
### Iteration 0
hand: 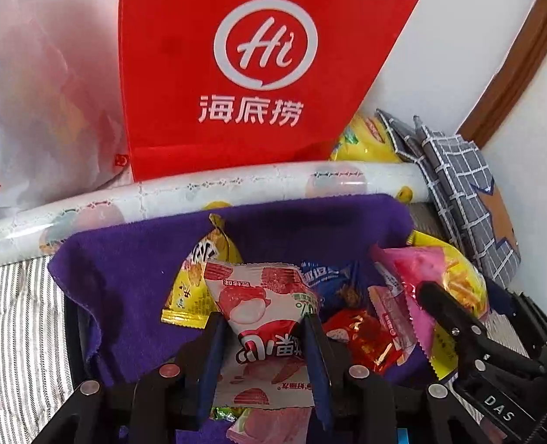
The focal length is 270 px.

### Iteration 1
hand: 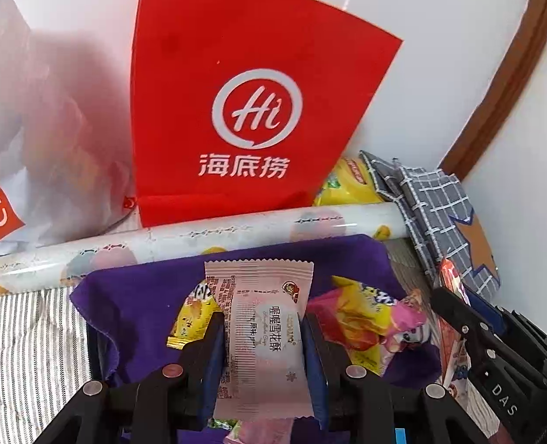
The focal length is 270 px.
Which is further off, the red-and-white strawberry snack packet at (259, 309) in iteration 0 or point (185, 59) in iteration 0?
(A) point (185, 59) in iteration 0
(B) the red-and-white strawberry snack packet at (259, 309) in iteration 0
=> A
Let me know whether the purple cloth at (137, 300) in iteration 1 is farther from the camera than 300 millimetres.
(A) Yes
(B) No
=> B
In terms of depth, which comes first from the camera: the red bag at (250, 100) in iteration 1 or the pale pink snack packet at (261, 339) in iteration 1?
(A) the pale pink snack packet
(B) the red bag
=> A
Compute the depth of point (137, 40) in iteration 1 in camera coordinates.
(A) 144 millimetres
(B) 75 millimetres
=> A
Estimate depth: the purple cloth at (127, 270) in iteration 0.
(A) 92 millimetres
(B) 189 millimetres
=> B
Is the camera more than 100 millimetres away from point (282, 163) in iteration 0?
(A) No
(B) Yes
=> B
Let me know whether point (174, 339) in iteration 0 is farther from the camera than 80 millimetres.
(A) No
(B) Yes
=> B
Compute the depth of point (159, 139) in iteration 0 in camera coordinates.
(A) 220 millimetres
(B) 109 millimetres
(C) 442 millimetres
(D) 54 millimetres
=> A
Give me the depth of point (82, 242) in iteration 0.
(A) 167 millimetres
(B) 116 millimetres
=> A
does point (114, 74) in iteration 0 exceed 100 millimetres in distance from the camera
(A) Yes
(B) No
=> A
